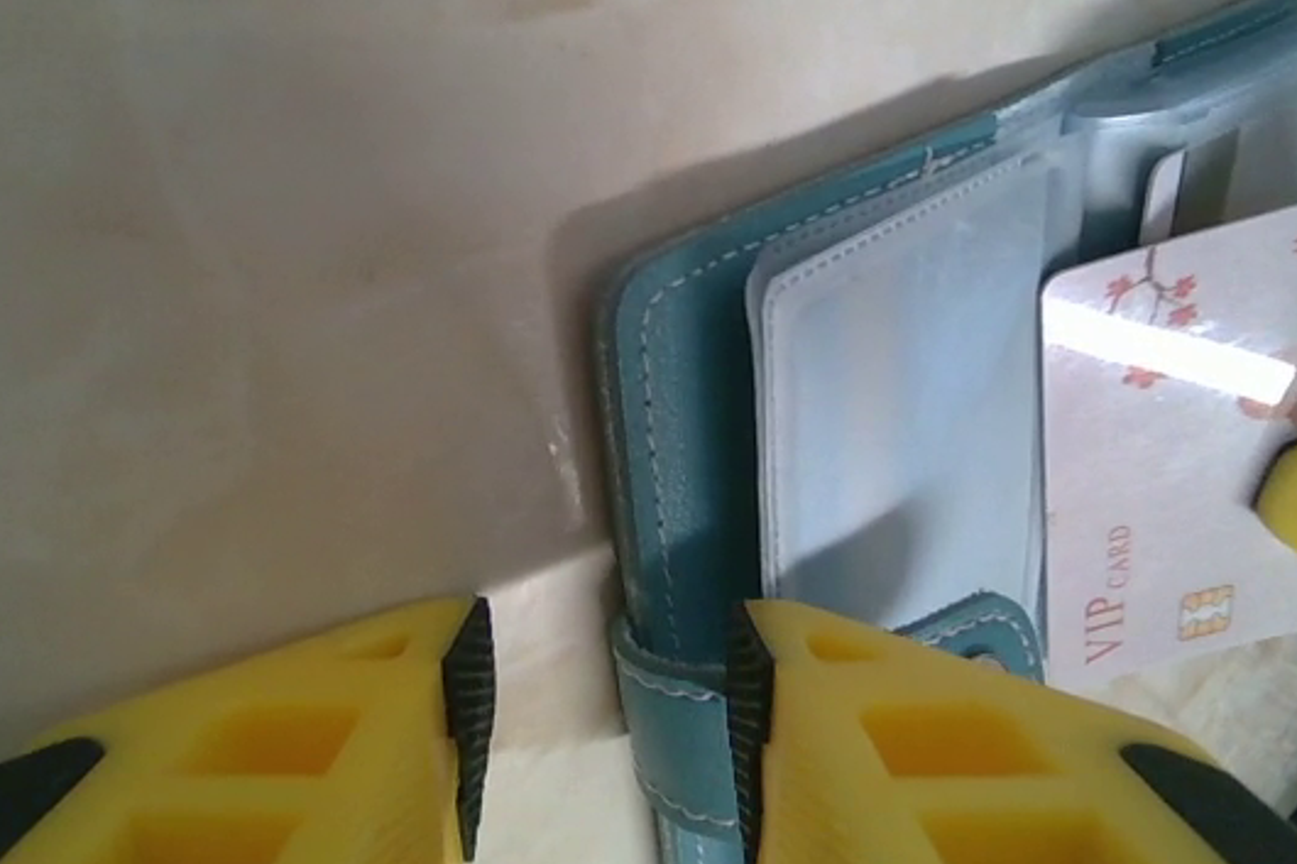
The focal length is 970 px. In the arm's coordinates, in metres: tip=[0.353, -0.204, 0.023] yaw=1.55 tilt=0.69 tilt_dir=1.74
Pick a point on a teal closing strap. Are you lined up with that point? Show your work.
Teal closing strap: at (693, 750)
Where the gripper would land, going straight down: (559, 600)
Gap right in the picture ≈ 0.008 m
Gap up in the picture ≈ -0.015 m
Picture right, in the arm's axes = (cos(yaw), sin(yaw)) = (cos(1.55), sin(1.55)) = (0.021, 1.000)
Picture up, in the arm's axes = (-sin(yaw), cos(yaw)) = (-1.000, 0.021)
Move = gap right · picture right + gap up · picture up = 0.008 · (0.021, 1.000) + (-0.015) · (-1.000, 0.021) = (0.015, 0.008) m
Target = tip + move = (0.353, -0.204) + (0.015, 0.008) = (0.368, -0.196) m
Distance to move = √(0.015² + 0.008²) = 0.017 m
Lined up (within 0.02 m)? 0.017 < 0.02, so yes
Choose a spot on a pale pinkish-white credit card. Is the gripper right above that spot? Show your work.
Pale pinkish-white credit card: at (1207, 432)
Where the gripper would land, going straight down: (559, 600)
Gap right in the picture ≈ 0.096 m
Gap up in the picture ≈ -0.001 m
Picture right, in the arm's axes = (cos(yaw), sin(yaw)) = (cos(1.55), sin(1.55)) = (0.021, 1.000)
Picture up, in the arm's axes = (-sin(yaw), cos(yaw)) = (-1.000, 0.021)
Move = gap right · picture right + gap up · picture up = 0.096 · (0.021, 1.000) + (-0.001) · (-1.000, 0.021) = (0.003, 0.096) m
Target = tip + move = (0.353, -0.204) + (0.003, 0.096) = (0.356, -0.108) m
Distance to move = √(0.003² + 0.096²) = 0.096 m
Lined up (within 0.02 m)? 0.096 ≥ 0.02, so no
